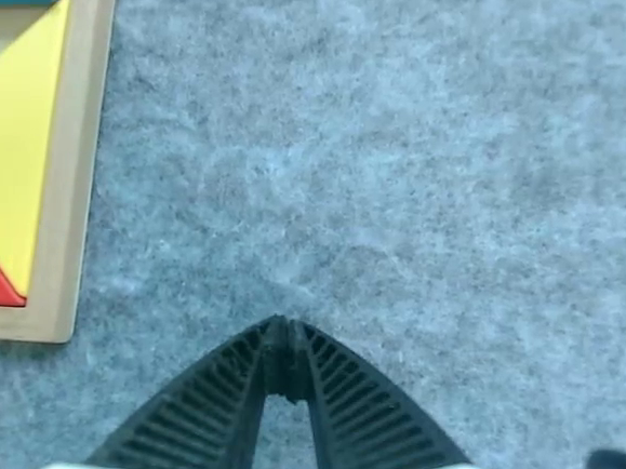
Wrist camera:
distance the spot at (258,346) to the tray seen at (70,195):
2.9 inches
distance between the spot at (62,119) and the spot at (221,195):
2.1 inches
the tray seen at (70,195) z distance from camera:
5.7 inches
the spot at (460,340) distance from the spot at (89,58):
5.4 inches
